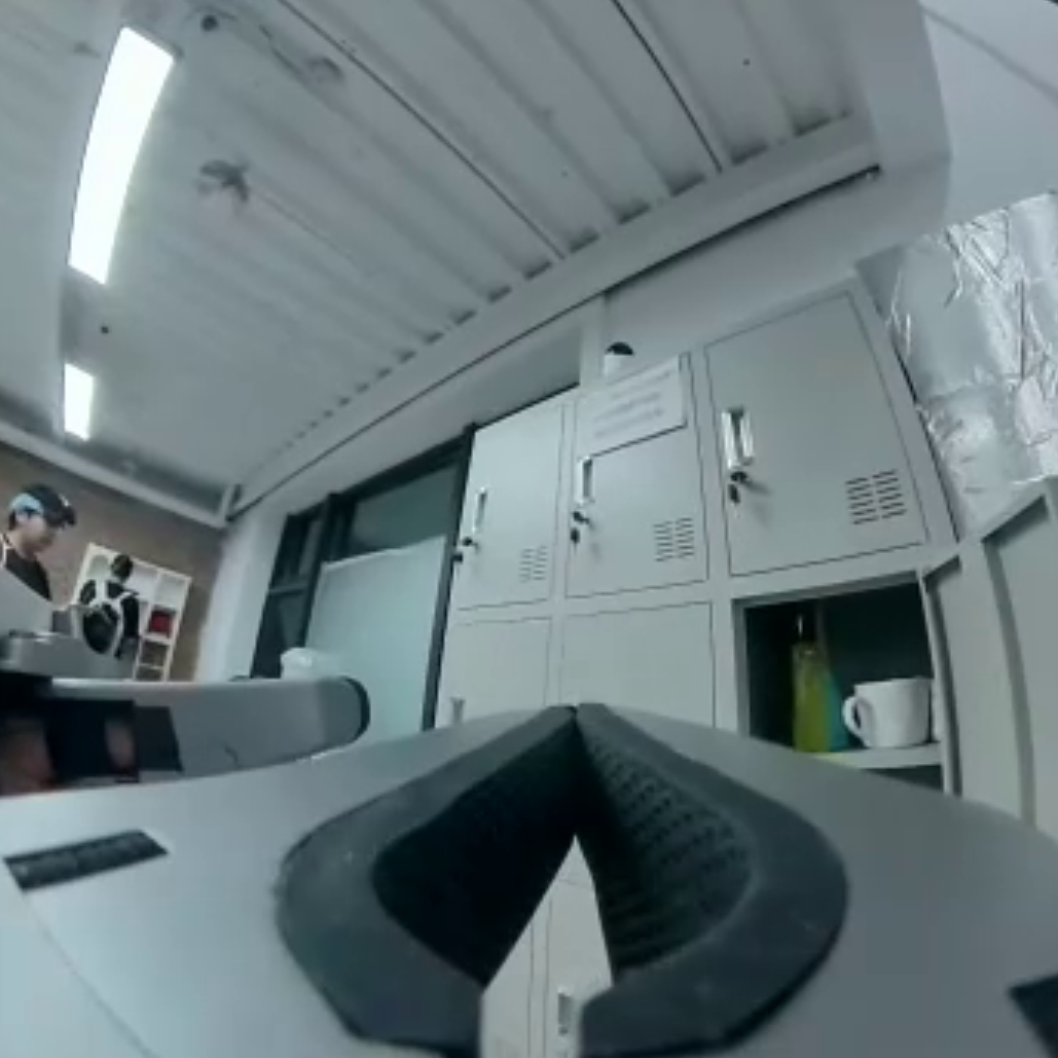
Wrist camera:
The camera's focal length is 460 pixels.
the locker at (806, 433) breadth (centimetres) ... 25.8
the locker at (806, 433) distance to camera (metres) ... 0.638
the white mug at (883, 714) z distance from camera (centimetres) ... 50.2
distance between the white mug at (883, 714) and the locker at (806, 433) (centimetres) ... 40.1
